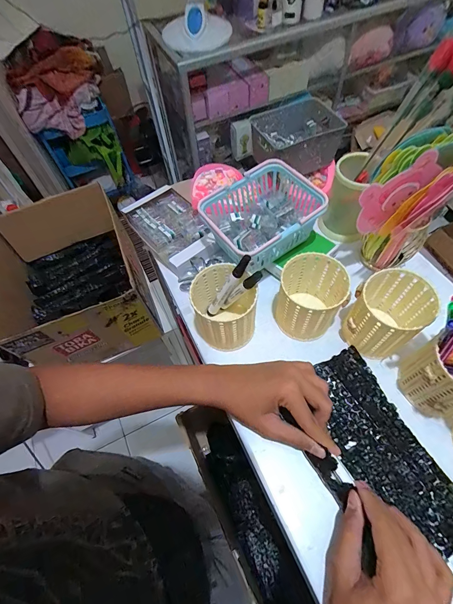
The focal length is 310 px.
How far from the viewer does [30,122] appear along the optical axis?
4.848 feet

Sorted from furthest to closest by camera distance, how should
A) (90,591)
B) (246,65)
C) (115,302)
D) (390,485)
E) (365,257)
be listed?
(246,65), (115,302), (365,257), (390,485), (90,591)

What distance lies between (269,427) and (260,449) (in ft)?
1.254

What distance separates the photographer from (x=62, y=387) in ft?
1.248

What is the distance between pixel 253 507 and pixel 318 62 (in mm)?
1575

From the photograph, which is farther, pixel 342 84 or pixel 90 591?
pixel 342 84

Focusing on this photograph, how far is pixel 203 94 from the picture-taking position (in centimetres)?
113.7

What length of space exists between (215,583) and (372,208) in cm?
70.0

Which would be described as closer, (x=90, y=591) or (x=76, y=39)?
(x=90, y=591)

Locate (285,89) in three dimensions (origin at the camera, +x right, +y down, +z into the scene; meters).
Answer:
(0.248, -0.888, 1.282)

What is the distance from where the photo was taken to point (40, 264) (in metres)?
0.909

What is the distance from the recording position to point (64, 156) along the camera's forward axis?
175.0 centimetres

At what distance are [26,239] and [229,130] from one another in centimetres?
92.2

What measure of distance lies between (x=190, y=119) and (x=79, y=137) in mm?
809

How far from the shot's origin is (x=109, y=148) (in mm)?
1822

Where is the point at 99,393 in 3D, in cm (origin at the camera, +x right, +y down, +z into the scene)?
(-15.9, 11.5, 38.4)

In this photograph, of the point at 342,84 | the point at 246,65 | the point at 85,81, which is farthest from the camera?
the point at 85,81

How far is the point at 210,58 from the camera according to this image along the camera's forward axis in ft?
3.400

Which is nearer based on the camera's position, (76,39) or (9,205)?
(9,205)

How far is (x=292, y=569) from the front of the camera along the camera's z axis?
625mm

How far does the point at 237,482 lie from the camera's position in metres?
0.714

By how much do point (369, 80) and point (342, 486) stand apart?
1846mm

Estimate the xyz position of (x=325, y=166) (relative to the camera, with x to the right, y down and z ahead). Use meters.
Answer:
(0.185, -0.252, 0.573)
